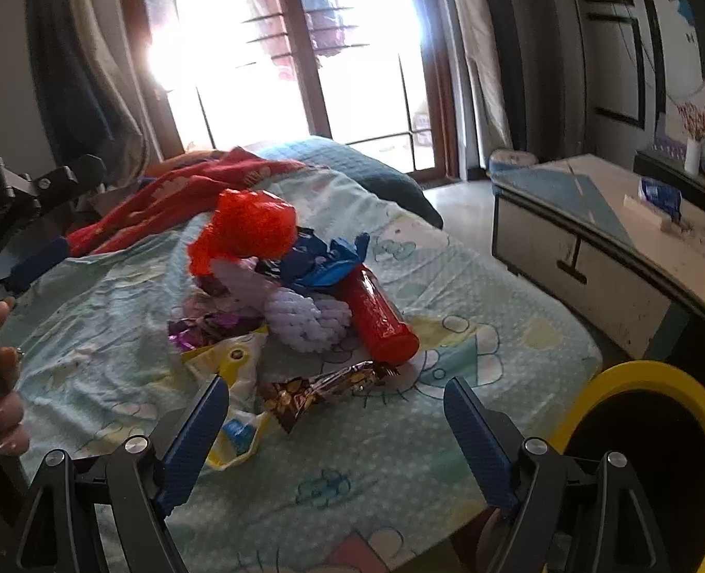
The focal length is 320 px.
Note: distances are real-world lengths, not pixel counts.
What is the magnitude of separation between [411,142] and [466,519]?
6.873 ft

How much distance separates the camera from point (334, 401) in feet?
0.594

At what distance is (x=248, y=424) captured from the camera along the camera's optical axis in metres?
0.153

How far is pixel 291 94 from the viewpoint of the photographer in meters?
1.500

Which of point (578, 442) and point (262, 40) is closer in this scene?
point (578, 442)

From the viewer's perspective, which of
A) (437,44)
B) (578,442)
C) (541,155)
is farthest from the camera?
(541,155)

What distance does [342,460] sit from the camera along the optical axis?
0.506ft

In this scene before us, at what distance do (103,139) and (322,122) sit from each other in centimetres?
113.6

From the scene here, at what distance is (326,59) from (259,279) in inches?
68.89

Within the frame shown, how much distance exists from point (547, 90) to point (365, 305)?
2.286 metres

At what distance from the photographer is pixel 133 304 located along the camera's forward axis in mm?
326

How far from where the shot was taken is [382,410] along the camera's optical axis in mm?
174

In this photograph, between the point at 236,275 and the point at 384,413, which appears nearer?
the point at 384,413

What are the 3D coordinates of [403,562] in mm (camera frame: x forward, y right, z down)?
(121, 30, 148)

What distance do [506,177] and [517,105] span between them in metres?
1.308

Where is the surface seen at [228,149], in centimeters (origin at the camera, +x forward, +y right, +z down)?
(153.6, -67.2, -75.9)

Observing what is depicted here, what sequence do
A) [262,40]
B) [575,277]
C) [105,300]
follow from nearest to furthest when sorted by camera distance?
[105,300] < [575,277] < [262,40]

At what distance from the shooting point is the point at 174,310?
11.71 inches

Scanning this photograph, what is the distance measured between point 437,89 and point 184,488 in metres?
2.168

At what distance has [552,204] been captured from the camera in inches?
26.54

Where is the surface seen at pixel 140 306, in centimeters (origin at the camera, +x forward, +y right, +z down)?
(31.5, -25.0, 2.2)

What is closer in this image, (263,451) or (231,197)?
(263,451)

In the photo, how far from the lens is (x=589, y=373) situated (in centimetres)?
18.6
